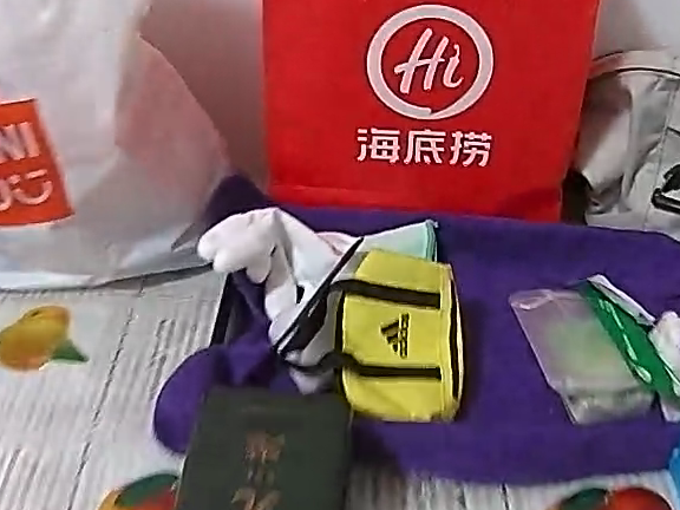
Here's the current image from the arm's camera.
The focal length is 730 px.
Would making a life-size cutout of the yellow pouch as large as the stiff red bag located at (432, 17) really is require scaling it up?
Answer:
yes
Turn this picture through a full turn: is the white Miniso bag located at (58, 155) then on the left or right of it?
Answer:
left
